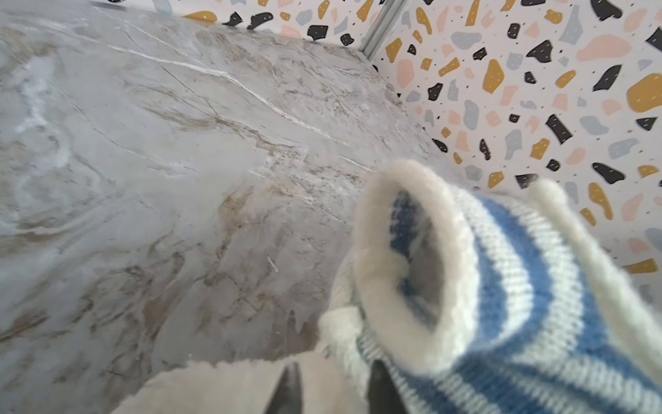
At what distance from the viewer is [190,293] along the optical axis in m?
0.304

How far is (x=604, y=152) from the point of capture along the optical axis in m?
0.615

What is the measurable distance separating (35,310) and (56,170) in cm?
11.8

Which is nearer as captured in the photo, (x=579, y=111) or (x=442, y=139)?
(x=579, y=111)

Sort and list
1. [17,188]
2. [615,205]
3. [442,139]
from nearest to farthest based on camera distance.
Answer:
1. [17,188]
2. [615,205]
3. [442,139]

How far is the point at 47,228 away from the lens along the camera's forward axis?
0.276m

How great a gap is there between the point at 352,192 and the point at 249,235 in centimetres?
17.8

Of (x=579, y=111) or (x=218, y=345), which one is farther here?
(x=579, y=111)

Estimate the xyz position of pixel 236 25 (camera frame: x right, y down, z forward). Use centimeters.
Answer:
(-17.5, -31.4, 62.9)

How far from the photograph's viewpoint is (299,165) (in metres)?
0.468

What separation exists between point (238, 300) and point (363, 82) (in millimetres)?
534

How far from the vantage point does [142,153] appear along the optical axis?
35.6 centimetres

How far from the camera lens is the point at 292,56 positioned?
0.630 m

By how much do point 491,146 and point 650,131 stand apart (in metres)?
0.251

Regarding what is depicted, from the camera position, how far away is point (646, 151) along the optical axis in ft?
1.900

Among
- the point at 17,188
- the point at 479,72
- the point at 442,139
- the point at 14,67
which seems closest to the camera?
the point at 17,188

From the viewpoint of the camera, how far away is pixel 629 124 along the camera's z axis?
0.587 m

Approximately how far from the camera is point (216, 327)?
11.77 inches

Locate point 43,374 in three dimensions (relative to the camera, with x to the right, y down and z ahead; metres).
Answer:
(-0.184, 0.099, 0.229)

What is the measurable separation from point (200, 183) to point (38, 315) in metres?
0.168

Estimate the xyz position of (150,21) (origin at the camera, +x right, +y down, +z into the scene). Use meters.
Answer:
(-0.256, -0.245, 0.481)

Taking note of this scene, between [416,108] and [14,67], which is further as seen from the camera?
[416,108]

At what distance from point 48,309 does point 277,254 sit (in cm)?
18.7
